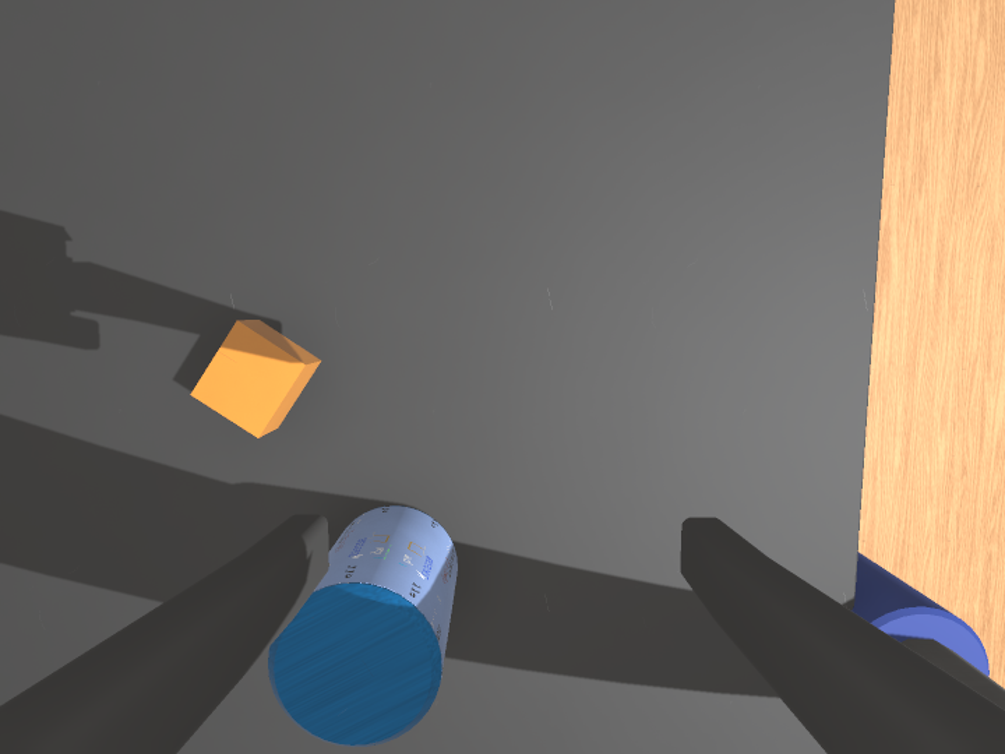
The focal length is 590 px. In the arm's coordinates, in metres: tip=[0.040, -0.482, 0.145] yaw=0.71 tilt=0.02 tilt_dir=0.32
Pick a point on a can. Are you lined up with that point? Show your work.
Can: pixel (370, 631)
Spot straight below the gripper: (499, 404)
Error right in the image ≈ -0.054 m
Error up in the image ≈ -0.079 m
Image right, in the arm's axes = (cos(yaw), sin(yaw)) = (cos(0.71), sin(0.71)) = (0.758, 0.652)
Image up, in the arm's axes = (-sin(yaw), cos(yaw)) = (-0.652, 0.758)
Move = error right × image right + error up × image up = -0.054 × (0.758, 0.652) + (-0.079) × (-0.652, 0.758) = (0.011, -0.095) m
New position = tip + move = (0.040, -0.482) + (0.011, -0.095) = (0.051, -0.577) m
Distance to move = √(0.011² + (-0.095)²) = 0.096 m
Lined up (within 0.02 m)? 0.096 ≥ 0.02, so no
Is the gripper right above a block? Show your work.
Block: pixel (256, 377)
Spot straight below the gripper: (499, 404)
Error right in the image ≈ -0.130 m
Error up in the image ≈ 0.019 m
Image right, in the arm's axes = (cos(yaw), sin(yaw)) = (cos(0.71), sin(0.71)) = (0.758, 0.652)
Image up, in the arm's axes = (-sin(yaw), cos(yaw)) = (-0.652, 0.758)
Move = error right × image right + error up × image up = -0.130 × (0.758, 0.652) + 0.019 × (-0.652, 0.758) = (-0.111, -0.070) m
New position = tip + move = (0.040, -0.482) + (-0.111, -0.070) = (-0.071, -0.552) m
Distance to move = √((-0.111)² + (-0.070)²) = 0.131 m
Lined up (within 0.02 m)? 0.131 ≥ 0.02, so no
